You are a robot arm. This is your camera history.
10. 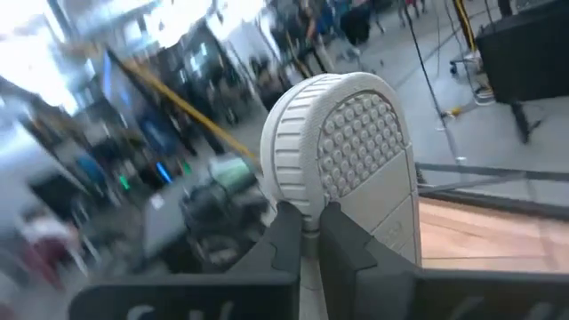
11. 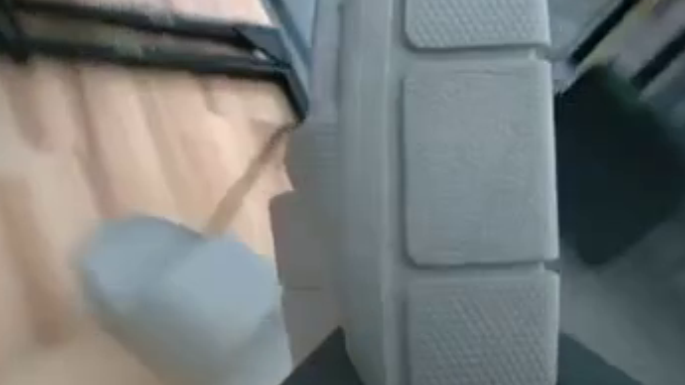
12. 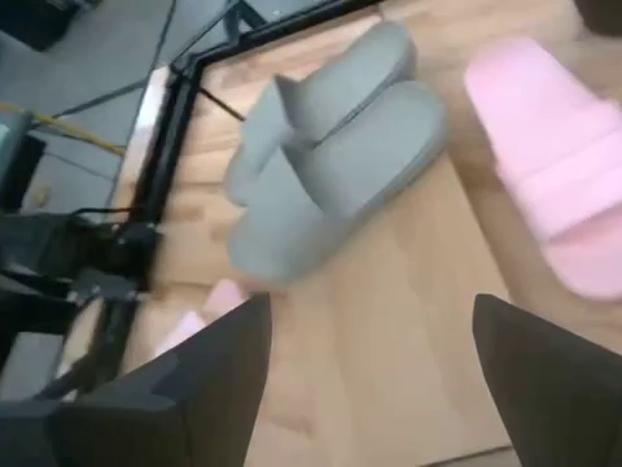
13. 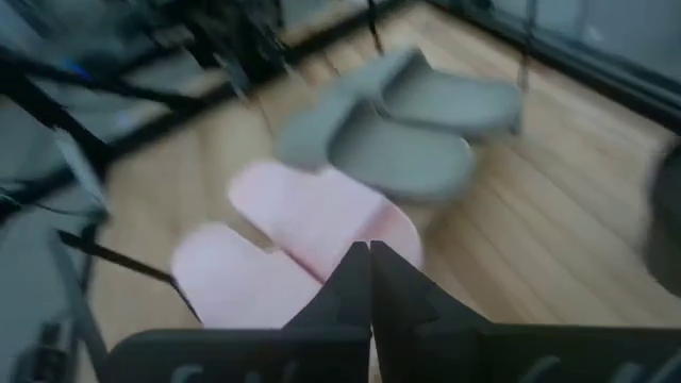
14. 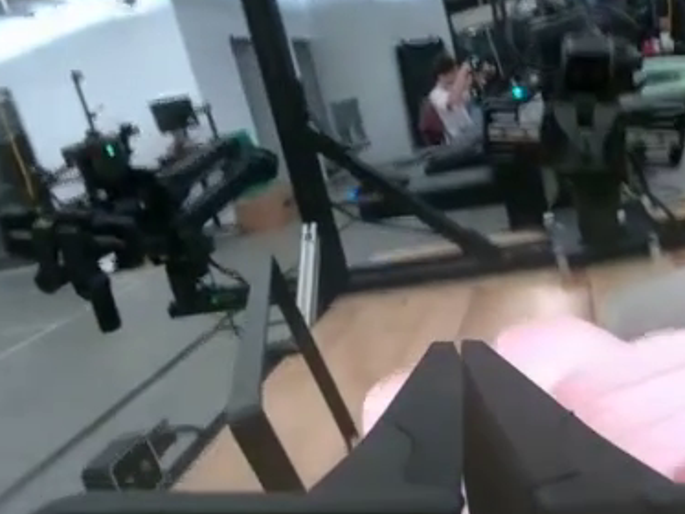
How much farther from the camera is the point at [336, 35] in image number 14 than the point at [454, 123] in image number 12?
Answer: 538.1 cm.
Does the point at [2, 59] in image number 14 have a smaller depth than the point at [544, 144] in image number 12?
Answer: No.
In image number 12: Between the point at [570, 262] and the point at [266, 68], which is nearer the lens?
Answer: The point at [570, 262].
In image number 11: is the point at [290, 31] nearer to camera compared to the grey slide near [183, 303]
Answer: No.
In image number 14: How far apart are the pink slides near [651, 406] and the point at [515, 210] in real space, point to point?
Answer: 89.2 cm.
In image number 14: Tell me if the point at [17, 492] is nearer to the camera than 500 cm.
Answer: Yes.
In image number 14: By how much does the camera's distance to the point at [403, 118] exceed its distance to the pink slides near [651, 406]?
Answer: 564.6 cm.
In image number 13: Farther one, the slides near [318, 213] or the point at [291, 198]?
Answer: The point at [291, 198].
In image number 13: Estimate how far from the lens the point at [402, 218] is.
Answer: 31.6 cm.
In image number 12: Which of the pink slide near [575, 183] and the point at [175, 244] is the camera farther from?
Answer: The point at [175, 244].
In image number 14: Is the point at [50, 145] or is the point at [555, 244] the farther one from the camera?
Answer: The point at [50, 145].
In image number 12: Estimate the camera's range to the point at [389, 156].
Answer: 37.1 cm.
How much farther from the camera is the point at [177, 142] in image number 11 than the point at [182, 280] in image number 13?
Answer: 28.6 cm.
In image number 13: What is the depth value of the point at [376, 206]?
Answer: 30.8 cm.
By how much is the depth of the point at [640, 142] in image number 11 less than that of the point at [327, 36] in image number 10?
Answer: 247.0 cm.
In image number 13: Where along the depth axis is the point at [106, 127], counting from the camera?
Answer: 75.0 cm.
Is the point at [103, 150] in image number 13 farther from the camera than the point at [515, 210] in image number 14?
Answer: No.
